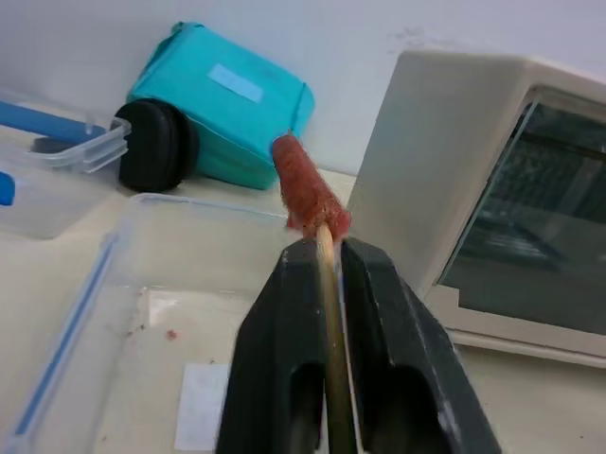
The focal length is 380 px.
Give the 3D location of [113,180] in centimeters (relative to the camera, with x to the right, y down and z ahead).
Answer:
(-18.5, -4.7, 35.9)

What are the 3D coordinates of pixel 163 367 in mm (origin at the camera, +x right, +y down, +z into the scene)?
(-79, 78, 207)

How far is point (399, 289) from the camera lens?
0.070 m

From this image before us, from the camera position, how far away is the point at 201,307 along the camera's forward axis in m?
0.255

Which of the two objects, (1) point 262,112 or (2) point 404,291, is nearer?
(2) point 404,291

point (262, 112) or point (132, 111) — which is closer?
point (132, 111)

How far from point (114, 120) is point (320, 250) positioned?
0.358 meters

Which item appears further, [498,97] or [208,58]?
[208,58]

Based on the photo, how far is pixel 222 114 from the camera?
44.5cm

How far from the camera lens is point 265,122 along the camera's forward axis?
474 mm

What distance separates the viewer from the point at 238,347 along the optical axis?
6.3cm

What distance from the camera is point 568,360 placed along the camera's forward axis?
9.69 inches

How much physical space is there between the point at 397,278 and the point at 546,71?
0.181 meters

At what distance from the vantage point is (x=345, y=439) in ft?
0.205

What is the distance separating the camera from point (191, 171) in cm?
41.3

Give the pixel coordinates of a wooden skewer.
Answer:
(328, 285)

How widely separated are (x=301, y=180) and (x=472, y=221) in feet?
0.467

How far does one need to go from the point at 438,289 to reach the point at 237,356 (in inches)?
8.35
